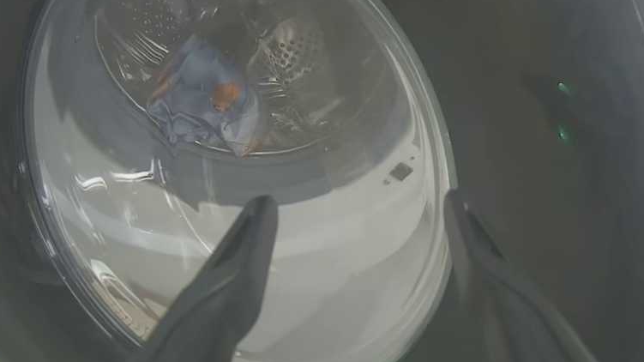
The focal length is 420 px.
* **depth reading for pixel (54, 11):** 243mm
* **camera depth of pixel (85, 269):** 289mm
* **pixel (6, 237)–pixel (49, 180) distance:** 40mm
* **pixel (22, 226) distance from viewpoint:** 277mm
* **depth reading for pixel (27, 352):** 266mm
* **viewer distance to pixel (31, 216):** 280mm
